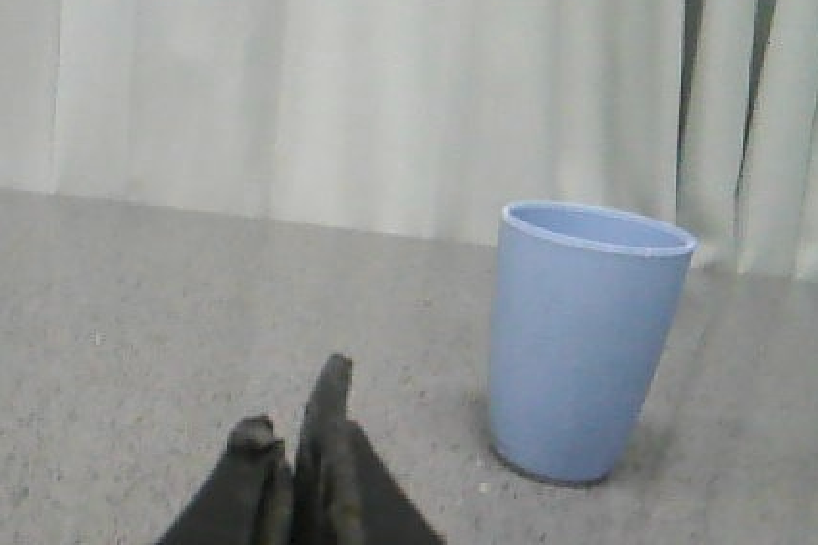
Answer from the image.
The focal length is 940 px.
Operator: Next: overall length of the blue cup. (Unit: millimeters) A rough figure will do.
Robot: Around 125 millimeters
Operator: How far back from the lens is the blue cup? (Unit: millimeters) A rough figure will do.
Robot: Around 366 millimeters
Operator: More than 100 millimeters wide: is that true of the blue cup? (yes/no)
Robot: No
